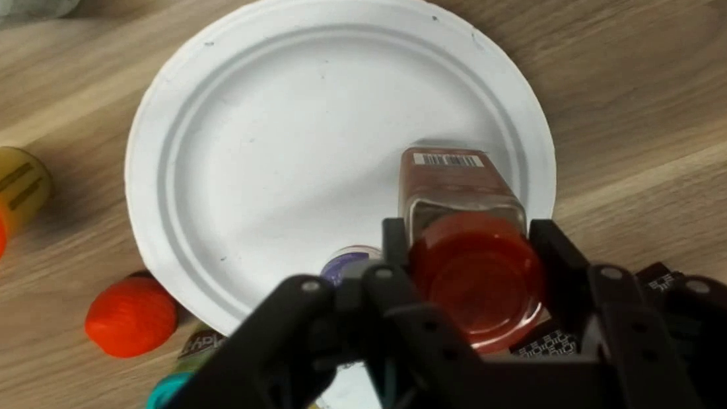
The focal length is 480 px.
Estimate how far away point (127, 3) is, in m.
0.222
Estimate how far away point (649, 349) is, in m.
0.090
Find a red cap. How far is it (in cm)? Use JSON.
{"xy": [477, 273], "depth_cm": 14.3}
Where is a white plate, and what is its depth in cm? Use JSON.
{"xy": [342, 73], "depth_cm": 23.4}
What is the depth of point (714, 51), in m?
0.239
